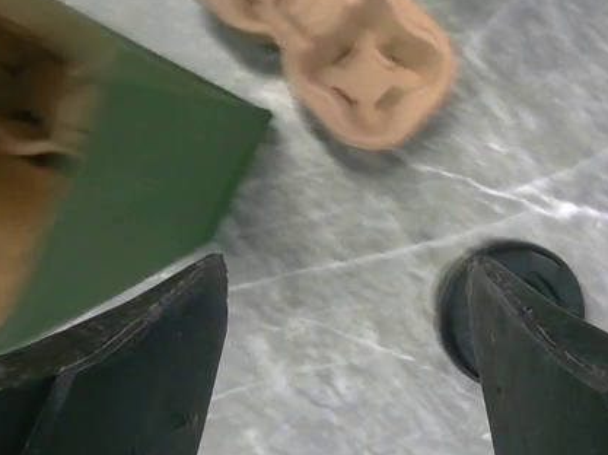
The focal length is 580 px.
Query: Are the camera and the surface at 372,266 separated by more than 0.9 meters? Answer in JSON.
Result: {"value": false}
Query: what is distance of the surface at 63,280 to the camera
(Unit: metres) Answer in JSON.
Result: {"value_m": 0.231}
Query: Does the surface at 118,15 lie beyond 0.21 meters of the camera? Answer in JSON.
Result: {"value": true}
